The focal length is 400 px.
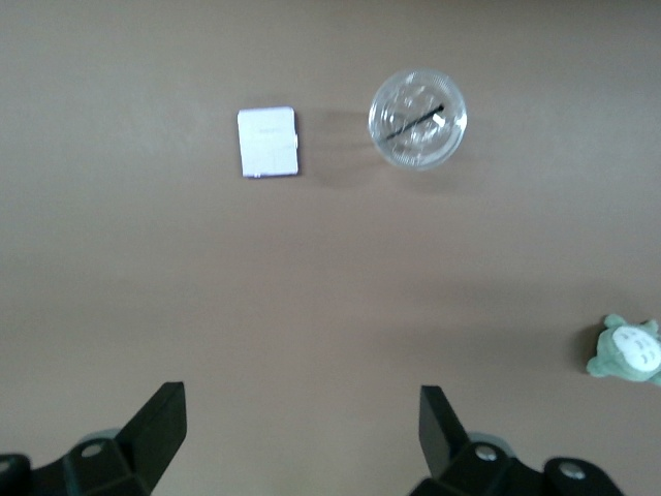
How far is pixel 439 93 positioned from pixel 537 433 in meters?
0.539

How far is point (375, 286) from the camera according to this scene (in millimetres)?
577

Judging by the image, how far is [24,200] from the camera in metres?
0.553

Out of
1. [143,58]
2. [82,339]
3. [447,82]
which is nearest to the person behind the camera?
[447,82]

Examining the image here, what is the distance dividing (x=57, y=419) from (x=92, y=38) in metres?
0.556

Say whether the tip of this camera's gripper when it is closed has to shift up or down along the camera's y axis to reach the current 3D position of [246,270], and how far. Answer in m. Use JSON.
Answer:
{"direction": "up", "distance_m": 0.030}

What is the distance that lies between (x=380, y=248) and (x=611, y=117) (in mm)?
360

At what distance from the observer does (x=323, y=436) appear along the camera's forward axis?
617 millimetres

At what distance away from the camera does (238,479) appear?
630 millimetres

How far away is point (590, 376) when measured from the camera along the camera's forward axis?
602 millimetres

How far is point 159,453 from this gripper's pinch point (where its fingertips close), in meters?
0.058

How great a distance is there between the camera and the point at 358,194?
555 mm

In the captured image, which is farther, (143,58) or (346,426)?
(346,426)

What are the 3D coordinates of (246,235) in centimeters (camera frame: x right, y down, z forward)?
(-12.2, -2.0, 56.3)

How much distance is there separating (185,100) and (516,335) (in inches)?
22.67

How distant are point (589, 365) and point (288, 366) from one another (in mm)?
451

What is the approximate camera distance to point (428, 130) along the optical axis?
1.326 ft

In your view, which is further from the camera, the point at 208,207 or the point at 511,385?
the point at 511,385

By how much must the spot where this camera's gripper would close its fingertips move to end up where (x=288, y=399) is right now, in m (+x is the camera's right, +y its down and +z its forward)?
(-0.057, 0.168, 0.443)

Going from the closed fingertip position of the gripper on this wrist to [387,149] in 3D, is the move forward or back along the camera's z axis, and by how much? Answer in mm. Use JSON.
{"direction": "forward", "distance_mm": 243}

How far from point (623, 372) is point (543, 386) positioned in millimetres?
106

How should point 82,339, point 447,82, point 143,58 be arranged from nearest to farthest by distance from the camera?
point 447,82, point 143,58, point 82,339

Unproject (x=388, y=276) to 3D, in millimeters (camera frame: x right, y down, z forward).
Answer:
(80, 38, 574)

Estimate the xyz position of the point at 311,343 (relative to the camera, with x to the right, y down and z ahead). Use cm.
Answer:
(-3.2, 13.9, 59.1)

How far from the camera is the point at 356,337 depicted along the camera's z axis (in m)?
0.590

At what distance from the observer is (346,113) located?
53.7 centimetres
